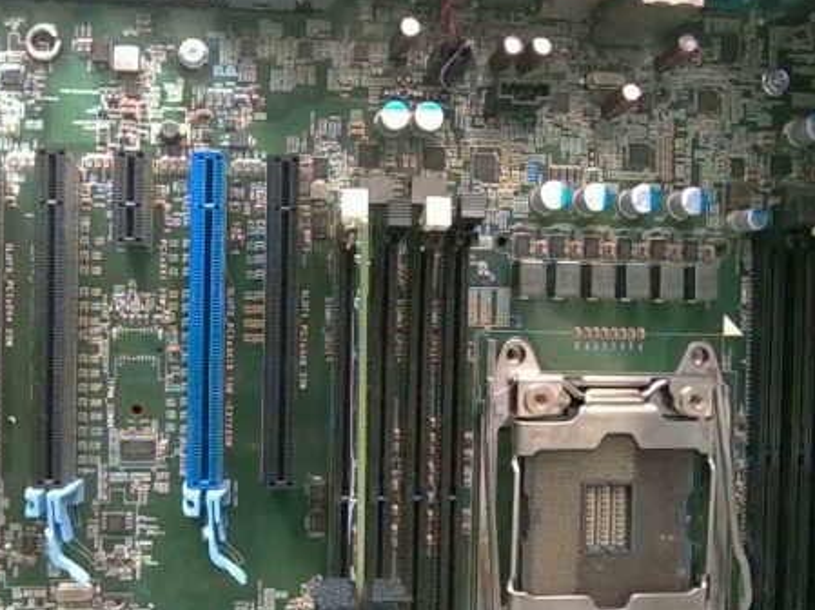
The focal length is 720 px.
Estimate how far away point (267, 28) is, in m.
0.202
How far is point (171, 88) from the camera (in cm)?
20.0
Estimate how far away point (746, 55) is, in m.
0.213
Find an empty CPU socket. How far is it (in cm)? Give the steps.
Location: (612, 509)
Edges: (479, 508), (726, 516)
Apparent size = √((726 − 479)² + (516 − 508)²) = 247 px
Actual size ≈ 7.6 cm
Depth = focal length × actual size ÷ apparent size = 720 × 7.6 ÷ 247 = 22.2 cm
